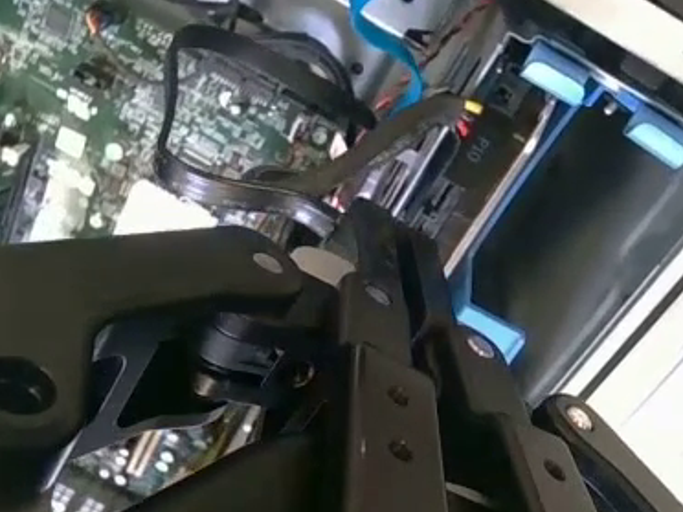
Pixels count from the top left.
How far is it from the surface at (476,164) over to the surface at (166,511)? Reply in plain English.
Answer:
approx 148 millimeters
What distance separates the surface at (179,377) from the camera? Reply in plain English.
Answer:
Close to 106 millimeters.
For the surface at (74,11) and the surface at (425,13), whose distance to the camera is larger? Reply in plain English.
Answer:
The more distant is the surface at (74,11).
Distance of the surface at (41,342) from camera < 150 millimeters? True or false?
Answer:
true
